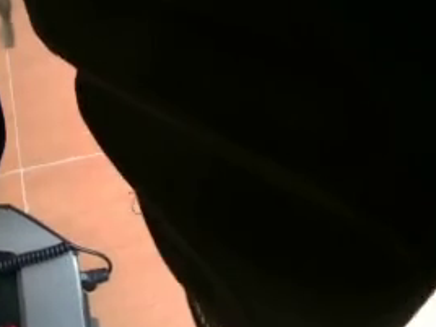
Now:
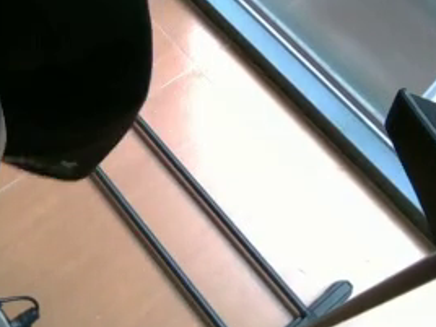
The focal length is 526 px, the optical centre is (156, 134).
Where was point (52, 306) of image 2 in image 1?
[123, 276]
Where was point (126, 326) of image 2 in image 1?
out of view
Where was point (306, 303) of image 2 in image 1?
out of view
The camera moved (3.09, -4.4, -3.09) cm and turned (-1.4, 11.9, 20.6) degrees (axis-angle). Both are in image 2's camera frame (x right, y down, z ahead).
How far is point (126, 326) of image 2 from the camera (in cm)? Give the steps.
In image 1: out of view, so can't triangulate
Depth: about 113.3 cm
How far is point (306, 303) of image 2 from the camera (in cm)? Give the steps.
In image 1: out of view, so can't triangulate
Depth: about 115.8 cm
